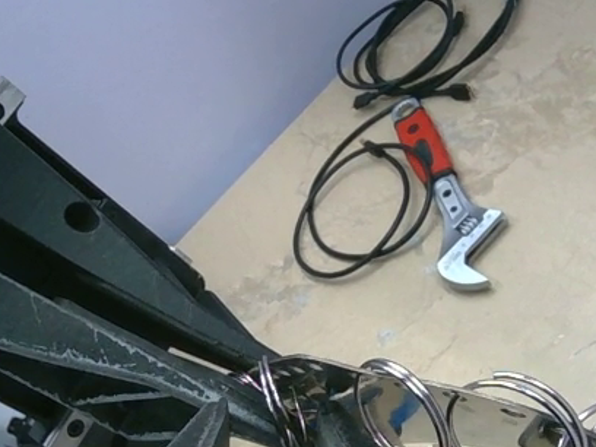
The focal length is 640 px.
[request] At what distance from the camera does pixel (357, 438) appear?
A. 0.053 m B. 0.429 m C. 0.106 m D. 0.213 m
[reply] C
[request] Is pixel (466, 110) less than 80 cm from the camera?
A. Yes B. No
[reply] A
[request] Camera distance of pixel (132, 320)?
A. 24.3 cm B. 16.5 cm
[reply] B
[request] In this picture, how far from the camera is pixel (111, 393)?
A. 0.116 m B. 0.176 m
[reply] B
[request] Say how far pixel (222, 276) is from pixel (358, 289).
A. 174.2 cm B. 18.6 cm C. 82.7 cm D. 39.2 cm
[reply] B
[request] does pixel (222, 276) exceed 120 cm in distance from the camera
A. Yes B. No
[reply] B
